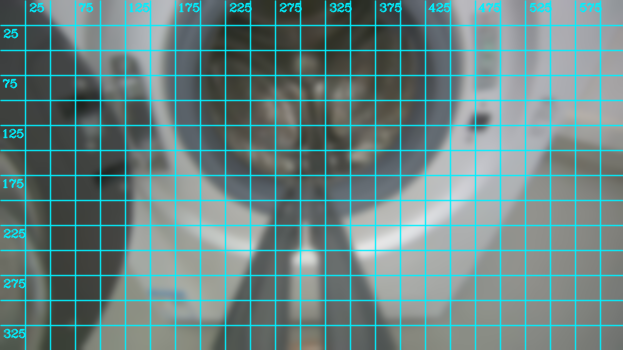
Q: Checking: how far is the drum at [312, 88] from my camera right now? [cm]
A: 63.4
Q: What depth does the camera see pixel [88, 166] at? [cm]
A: 22.6
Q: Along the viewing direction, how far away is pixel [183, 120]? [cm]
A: 28.8
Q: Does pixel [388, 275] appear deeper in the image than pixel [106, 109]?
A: Yes
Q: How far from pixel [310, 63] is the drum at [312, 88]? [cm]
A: 6.0
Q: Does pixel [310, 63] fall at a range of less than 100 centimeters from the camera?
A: Yes
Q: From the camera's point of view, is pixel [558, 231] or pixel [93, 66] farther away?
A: pixel [558, 231]
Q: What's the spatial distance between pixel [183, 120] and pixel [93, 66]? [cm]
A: 9.8
